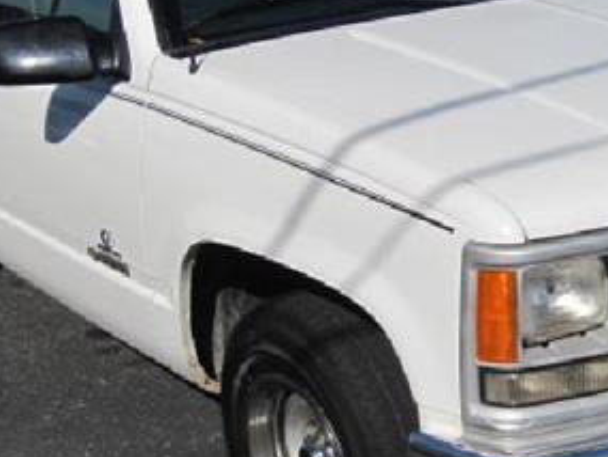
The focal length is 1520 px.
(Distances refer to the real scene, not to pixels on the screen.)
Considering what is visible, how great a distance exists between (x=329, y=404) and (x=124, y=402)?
6.69 feet

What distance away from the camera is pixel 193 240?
12.1 ft

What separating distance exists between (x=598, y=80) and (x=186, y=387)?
90.6 inches

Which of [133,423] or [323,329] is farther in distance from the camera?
[133,423]

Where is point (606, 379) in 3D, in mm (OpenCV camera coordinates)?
(575, 287, 2861)

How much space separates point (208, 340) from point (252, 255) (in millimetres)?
507

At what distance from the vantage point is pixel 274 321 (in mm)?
3380

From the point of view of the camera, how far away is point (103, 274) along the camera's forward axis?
14.0 ft

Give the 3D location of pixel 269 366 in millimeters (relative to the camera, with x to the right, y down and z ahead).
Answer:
(-76, 311, 3455)

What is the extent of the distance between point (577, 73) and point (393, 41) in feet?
1.69

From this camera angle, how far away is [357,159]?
311 centimetres

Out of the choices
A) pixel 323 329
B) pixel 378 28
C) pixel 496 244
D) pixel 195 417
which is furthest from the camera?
pixel 195 417

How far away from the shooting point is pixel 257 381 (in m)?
3.54

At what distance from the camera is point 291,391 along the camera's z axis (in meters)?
3.50

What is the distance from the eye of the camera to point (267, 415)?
3.62 meters

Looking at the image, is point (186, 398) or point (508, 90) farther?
point (186, 398)

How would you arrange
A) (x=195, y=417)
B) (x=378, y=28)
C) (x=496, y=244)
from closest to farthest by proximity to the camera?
1. (x=496, y=244)
2. (x=378, y=28)
3. (x=195, y=417)

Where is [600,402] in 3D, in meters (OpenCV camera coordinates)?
(0.56, 0.33, 2.86)

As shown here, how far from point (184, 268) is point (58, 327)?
2275 millimetres

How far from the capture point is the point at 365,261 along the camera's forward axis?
10.1 ft

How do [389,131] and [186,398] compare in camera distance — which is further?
[186,398]

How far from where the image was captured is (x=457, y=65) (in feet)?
11.5

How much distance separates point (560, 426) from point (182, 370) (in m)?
1.45
